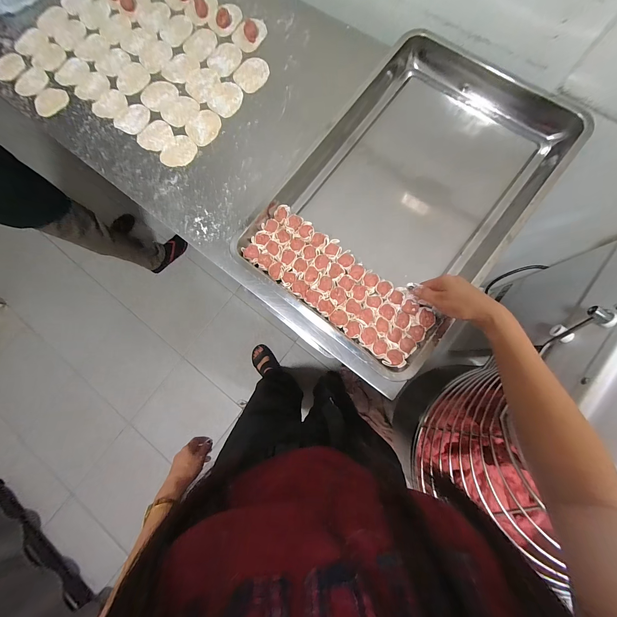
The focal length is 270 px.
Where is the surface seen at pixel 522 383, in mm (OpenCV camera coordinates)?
(250, 88, 313)

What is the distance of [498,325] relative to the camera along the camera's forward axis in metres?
0.327

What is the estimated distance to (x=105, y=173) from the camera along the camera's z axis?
0.572 meters

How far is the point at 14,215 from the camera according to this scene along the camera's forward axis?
0.846 meters

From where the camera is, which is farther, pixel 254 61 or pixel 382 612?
pixel 254 61

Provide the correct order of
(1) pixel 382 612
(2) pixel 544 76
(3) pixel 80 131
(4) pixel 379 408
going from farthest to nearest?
(4) pixel 379 408 → (3) pixel 80 131 → (2) pixel 544 76 → (1) pixel 382 612

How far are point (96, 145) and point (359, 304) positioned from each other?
65.9 centimetres

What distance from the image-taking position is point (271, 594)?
0.461 ft

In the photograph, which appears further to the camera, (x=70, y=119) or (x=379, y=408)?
(x=379, y=408)

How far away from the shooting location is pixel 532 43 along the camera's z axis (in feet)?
1.566

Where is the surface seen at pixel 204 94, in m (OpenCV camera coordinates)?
(-0.229, -0.472, 0.594)

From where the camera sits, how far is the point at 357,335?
45.8 centimetres

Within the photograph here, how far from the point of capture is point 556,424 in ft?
0.935

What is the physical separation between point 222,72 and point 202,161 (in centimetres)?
22.1

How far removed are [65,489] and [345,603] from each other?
1.846 meters

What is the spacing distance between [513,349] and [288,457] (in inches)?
11.54

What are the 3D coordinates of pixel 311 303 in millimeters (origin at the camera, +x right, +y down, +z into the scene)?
(5, -9, 474)

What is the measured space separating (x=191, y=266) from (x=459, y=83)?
125.0 centimetres

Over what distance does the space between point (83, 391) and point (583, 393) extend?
77.71 inches

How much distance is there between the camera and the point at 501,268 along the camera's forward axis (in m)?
0.861

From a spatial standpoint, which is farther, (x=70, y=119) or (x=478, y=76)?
(x=70, y=119)

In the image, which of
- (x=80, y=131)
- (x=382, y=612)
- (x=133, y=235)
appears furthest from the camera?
(x=133, y=235)

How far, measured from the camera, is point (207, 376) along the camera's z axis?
4.364ft
